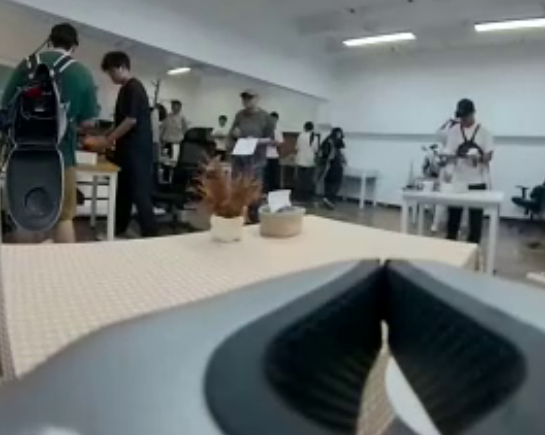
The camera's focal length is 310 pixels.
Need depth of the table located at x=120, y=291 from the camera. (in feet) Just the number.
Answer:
2.2
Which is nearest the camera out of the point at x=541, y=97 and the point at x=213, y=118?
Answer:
point at x=541, y=97
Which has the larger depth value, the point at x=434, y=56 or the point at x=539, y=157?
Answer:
point at x=434, y=56
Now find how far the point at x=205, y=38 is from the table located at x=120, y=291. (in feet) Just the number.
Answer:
13.9
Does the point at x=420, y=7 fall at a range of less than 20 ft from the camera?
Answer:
Yes.
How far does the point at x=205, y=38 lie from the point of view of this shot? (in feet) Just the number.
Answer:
13.1
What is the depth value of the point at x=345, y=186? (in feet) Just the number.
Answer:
19.8
